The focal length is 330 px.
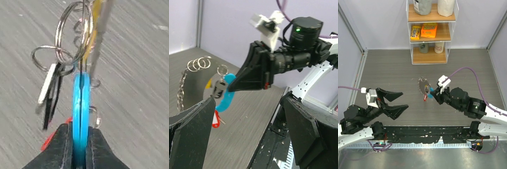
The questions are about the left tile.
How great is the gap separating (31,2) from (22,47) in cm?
8.6

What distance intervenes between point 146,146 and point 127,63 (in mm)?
127

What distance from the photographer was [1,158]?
0.407m

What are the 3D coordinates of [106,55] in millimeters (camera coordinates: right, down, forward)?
(32, -43, 481)

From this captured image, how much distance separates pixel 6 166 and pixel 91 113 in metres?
0.128

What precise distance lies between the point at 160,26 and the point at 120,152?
213 mm

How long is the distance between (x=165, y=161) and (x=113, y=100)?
10.5cm

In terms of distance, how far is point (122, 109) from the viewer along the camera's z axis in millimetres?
439

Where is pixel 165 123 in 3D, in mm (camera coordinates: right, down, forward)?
(107, 53, 429)

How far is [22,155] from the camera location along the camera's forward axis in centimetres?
40.9

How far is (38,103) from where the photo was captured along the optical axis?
0.443 meters

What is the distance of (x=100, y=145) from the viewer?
116 millimetres

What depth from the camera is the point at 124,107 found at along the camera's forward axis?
1.445ft

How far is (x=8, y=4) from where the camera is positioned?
0.523m

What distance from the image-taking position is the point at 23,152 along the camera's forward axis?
0.410 metres

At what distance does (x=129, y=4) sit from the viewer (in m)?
0.524

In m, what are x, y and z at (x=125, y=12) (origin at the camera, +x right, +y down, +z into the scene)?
(0.065, -0.114, 0.518)
